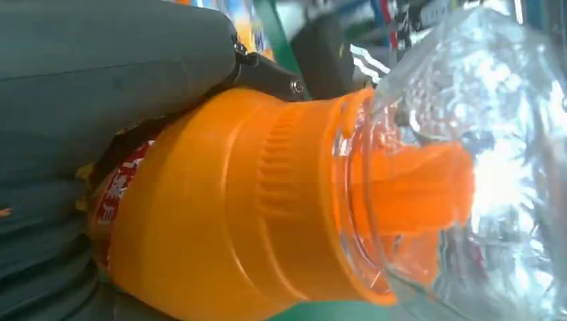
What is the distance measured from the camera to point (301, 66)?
2.695 feet
